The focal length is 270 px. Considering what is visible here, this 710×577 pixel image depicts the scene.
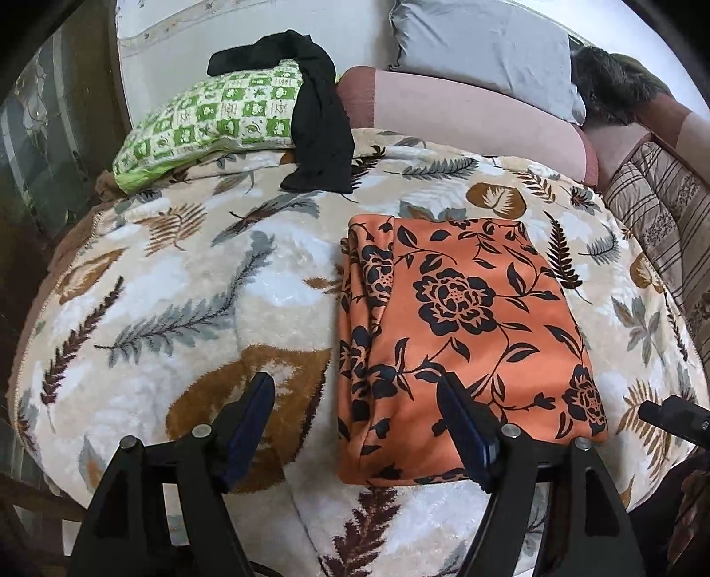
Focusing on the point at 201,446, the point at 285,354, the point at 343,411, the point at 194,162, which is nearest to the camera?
the point at 201,446

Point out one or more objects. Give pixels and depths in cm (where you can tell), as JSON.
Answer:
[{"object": "orange floral cloth", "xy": [466, 329], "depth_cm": 20.0}, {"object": "green-and-white checked pillow", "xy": [209, 120], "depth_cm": 36.8}, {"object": "pink bolster", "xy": [466, 116], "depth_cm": 50.1}, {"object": "grey pillow", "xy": [484, 49]}, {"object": "leaf-patterned blanket", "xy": [178, 275], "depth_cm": 28.3}, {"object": "black garment", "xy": [320, 129], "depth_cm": 42.1}]

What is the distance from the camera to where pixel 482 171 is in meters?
0.494

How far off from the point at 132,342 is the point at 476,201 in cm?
54.7

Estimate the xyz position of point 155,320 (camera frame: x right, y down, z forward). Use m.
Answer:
(-0.216, 0.017, 0.239)

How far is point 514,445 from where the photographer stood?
2.50 inches

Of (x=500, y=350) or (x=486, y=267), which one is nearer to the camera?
(x=500, y=350)

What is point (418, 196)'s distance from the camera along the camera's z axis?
1.372 ft

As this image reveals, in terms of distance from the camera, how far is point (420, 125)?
520mm

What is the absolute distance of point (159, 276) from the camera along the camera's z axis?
0.928ft

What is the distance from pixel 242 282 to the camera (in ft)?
0.806

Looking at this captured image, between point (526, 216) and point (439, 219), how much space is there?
0.200m

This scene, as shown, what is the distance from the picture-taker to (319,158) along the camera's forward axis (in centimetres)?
42.7

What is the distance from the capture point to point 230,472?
6.2 centimetres

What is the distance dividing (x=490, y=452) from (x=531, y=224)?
472mm

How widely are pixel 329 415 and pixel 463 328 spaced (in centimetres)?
12.4

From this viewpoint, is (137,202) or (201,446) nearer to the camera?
(201,446)

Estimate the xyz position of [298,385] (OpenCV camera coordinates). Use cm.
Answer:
(-4.3, 6.3, 20.5)
